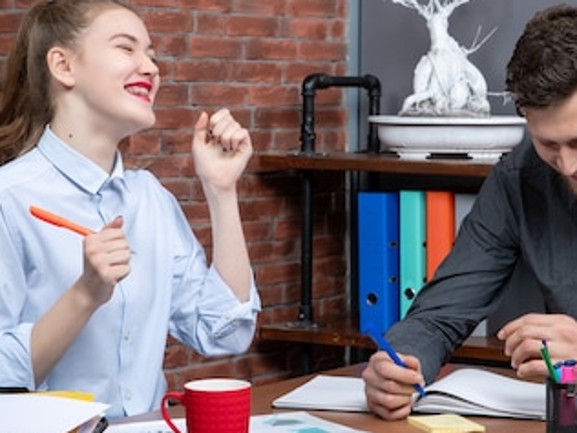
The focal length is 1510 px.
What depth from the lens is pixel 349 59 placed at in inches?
167

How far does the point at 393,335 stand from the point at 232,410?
64cm

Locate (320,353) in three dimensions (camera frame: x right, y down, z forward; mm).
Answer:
(89, 380, 4188)

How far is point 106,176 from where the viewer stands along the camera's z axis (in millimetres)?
2329

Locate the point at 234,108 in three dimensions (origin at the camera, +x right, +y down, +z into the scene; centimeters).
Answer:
(-14, -28, 386)

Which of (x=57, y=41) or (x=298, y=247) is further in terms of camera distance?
(x=298, y=247)

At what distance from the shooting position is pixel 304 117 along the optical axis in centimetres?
391

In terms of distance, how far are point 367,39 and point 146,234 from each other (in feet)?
6.56

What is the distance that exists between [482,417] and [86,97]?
31.0 inches

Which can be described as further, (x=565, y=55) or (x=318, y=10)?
(x=318, y=10)

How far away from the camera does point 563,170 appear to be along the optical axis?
87.5 inches

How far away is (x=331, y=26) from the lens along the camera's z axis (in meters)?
4.17

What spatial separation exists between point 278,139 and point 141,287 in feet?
5.72

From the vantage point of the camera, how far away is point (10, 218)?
2.20m

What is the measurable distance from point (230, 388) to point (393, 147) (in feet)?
6.90

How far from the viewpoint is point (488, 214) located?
252 centimetres

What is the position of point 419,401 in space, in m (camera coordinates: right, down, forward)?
(0.19, 0.26, 2.14)

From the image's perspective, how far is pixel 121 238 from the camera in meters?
1.91

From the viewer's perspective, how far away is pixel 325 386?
227 centimetres

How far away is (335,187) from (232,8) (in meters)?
0.66
